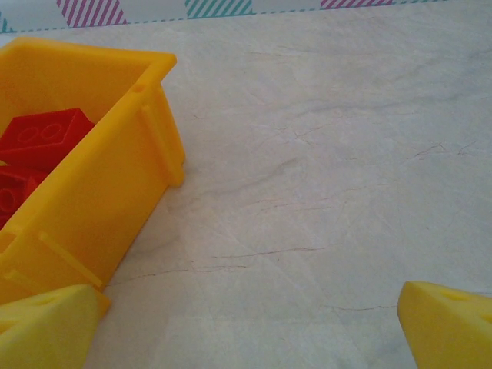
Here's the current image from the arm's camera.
What is the remaining forward travel for the fingers to reach the yellow bin at pixel [69, 236]? Reply in plain English.
Approx. 0.04 meters.

Determine whether the yellow bin at pixel [69, 236] is positioned to the right of the gripper in the frame. Answer yes or no.
No

